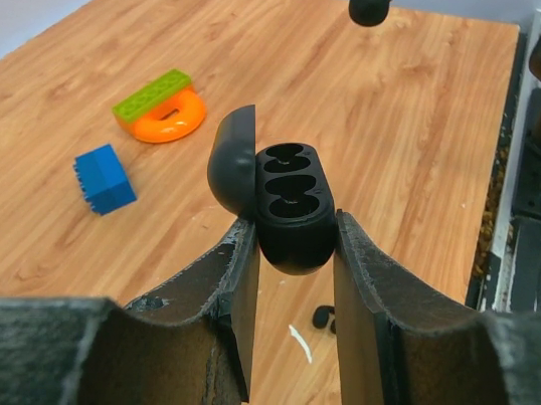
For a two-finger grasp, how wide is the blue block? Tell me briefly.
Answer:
Just about 1.6 inches.
